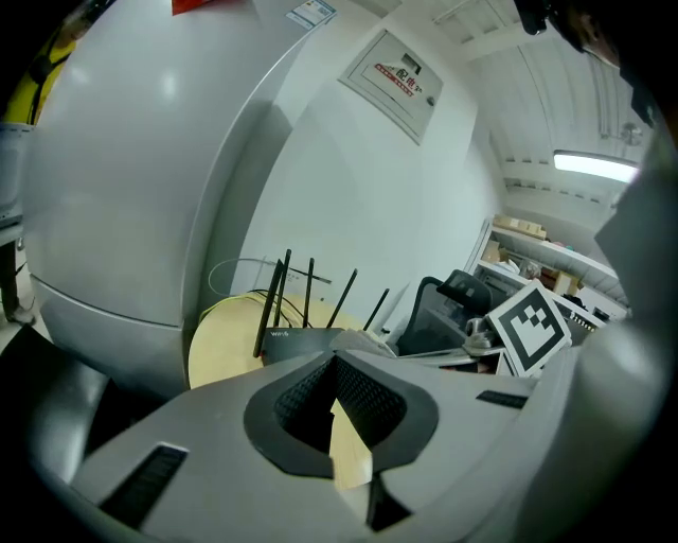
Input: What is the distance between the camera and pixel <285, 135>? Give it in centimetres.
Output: Approximately 54 centimetres.
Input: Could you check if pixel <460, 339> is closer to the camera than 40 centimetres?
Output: No.
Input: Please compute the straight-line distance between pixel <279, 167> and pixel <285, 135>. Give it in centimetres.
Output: Approximately 21 centimetres.
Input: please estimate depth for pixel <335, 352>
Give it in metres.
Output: Approximately 0.10 metres.
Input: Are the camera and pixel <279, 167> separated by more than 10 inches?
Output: Yes.
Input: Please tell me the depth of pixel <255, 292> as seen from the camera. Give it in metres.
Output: Approximately 0.51 metres.
